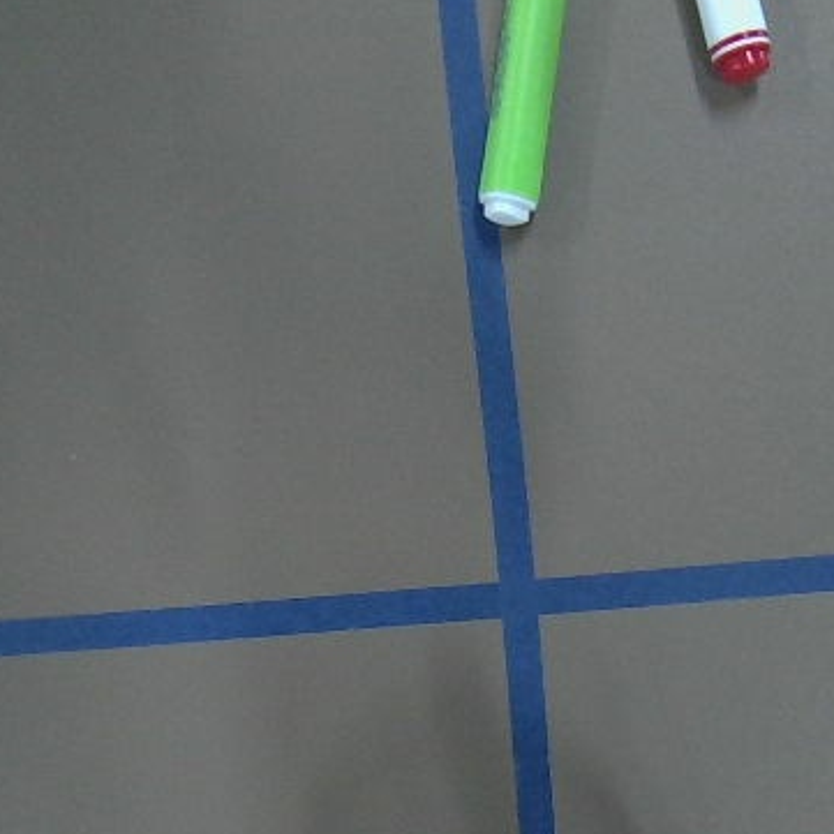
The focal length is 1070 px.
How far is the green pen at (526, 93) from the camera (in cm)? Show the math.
Physical size: about 1.5 cm
Opposite edges: (496, 89), (553, 97)
Size in the image = sqrt((553 - 496)^2 + (97 - 89)^2) = 58 px
Depth = focal length * physical size / size in the image = 1070 * 1.5 / 58 = 27.7 cm
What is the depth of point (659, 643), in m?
0.295
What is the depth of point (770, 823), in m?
0.298
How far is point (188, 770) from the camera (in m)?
0.301
